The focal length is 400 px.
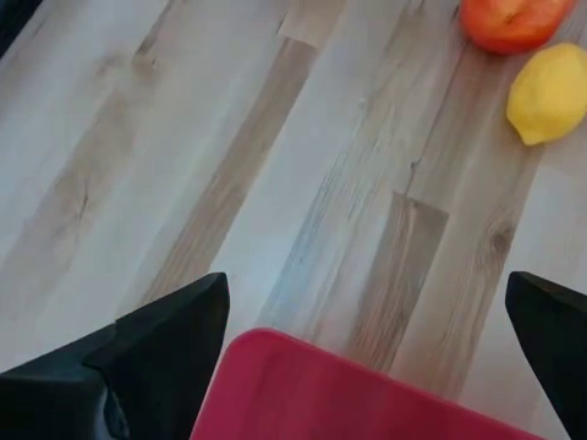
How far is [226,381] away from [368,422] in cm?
9.0

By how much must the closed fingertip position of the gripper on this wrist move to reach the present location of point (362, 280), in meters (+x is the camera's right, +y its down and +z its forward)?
(0.024, 0.019, 0.146)

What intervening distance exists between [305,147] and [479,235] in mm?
134

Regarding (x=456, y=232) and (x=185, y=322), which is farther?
(x=456, y=232)

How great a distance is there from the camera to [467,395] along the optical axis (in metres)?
0.229

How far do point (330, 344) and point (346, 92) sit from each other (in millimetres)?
178

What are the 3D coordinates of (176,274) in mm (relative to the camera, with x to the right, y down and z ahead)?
(-76, 36, 270)

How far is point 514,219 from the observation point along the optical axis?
0.252m

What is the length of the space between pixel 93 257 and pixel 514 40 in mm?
318

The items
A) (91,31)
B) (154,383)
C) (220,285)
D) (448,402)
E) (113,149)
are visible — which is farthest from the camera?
(91,31)

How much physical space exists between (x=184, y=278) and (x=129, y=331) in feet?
0.658

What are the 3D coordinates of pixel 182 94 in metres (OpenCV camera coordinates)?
(-0.081, -0.093, 0.304)

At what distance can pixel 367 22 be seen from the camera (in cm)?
30.3

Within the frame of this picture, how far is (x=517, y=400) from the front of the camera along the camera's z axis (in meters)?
0.224

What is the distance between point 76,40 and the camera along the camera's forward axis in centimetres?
32.8

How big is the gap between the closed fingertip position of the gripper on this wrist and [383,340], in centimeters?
15.1

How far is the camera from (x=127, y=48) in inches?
12.63

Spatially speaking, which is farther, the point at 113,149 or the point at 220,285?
the point at 113,149

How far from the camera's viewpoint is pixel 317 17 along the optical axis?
309 mm

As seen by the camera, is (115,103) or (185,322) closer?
(185,322)

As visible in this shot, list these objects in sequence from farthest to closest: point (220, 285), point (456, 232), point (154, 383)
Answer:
point (456, 232) > point (220, 285) > point (154, 383)

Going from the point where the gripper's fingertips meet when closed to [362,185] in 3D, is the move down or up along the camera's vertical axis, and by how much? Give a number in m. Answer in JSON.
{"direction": "up", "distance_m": 0.044}

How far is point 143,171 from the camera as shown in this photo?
0.958ft

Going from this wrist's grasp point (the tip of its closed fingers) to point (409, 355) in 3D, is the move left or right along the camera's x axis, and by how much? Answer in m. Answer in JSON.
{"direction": "right", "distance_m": 0.051}

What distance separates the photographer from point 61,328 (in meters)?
0.270

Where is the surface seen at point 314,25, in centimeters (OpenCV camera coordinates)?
(1.7, -15.1, 30.8)
